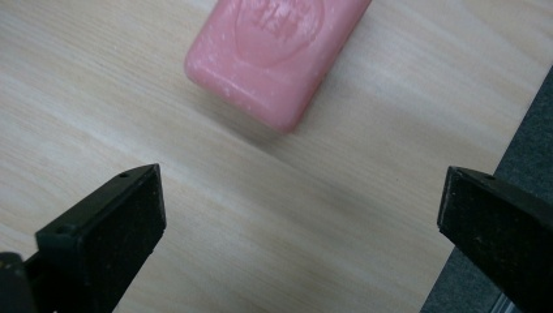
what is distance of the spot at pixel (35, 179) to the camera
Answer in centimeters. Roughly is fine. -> 15
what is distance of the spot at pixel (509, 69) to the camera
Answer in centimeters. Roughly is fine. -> 13
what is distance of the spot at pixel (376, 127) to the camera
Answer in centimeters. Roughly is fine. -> 14
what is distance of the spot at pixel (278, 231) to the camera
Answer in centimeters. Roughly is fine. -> 14
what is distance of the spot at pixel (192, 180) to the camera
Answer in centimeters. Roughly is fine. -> 14
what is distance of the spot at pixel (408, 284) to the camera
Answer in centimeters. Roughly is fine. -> 14
